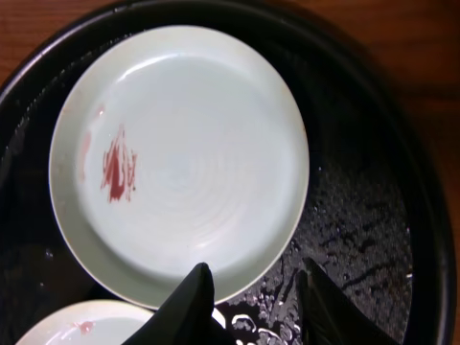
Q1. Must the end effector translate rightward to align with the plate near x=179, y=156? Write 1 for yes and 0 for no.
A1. 0

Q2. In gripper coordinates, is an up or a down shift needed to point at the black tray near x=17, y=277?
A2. Down.

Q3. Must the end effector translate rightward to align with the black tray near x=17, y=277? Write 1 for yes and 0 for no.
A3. 0

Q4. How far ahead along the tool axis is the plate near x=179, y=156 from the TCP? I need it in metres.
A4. 0.131 metres.

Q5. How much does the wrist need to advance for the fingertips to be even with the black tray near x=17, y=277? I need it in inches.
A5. 4.6 inches.

